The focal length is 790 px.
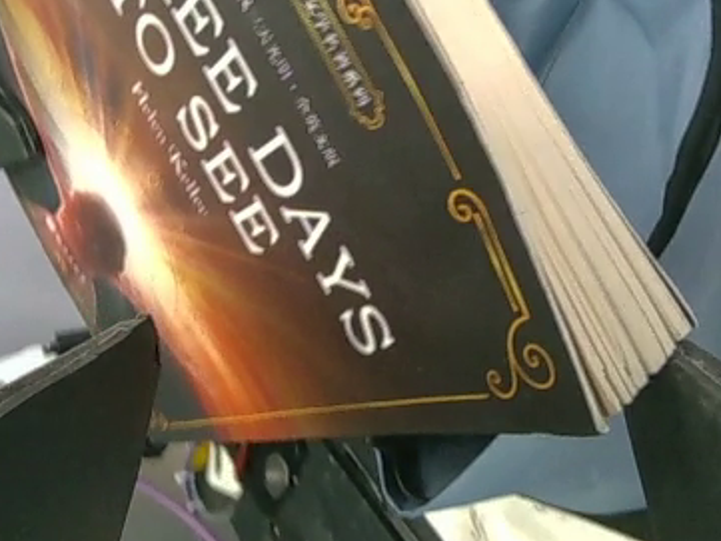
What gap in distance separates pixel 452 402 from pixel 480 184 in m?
0.041

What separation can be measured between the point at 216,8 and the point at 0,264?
75.4 centimetres

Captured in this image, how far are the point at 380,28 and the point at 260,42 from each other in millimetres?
29

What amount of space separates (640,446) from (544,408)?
1.24 inches

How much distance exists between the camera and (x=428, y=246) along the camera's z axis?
0.389ft

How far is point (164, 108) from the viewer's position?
164mm

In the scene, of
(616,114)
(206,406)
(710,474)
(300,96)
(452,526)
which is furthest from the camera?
(452,526)

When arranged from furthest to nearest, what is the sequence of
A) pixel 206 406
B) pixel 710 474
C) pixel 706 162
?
pixel 706 162
pixel 206 406
pixel 710 474

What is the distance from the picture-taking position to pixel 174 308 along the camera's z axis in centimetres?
20.6

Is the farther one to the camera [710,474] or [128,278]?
[128,278]

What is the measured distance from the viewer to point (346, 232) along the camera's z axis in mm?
133

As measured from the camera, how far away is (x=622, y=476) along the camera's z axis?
0.349 meters

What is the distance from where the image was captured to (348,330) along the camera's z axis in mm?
146

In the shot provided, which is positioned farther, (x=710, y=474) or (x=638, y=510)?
(x=638, y=510)

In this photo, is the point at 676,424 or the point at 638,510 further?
the point at 638,510

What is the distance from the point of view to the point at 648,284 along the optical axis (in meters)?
0.111

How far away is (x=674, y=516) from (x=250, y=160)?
0.094 meters

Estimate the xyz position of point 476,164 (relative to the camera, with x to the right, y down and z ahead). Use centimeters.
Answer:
(1.6, -1.4, 10.4)

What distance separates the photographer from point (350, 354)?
14.8 centimetres

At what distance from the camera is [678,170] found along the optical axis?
0.257m

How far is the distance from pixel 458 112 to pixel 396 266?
0.106 ft

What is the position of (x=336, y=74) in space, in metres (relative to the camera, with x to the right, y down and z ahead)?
(-0.004, -0.030, 0.118)

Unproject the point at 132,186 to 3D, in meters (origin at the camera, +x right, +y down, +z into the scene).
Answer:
(-0.055, -0.021, 0.193)
